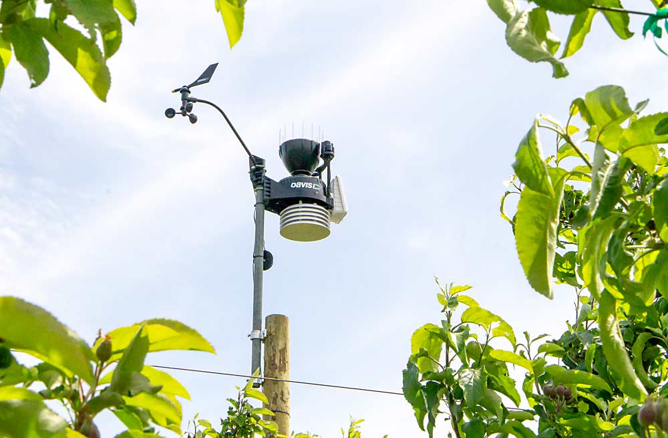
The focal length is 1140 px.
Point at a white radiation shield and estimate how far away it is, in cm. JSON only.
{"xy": [304, 223], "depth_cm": 481.8}
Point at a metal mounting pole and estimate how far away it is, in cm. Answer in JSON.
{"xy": [257, 261], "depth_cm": 487.7}
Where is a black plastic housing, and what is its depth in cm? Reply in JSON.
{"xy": [295, 192], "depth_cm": 493.8}
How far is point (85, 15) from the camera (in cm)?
206.6
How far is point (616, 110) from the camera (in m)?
2.143
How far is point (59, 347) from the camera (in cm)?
203.1
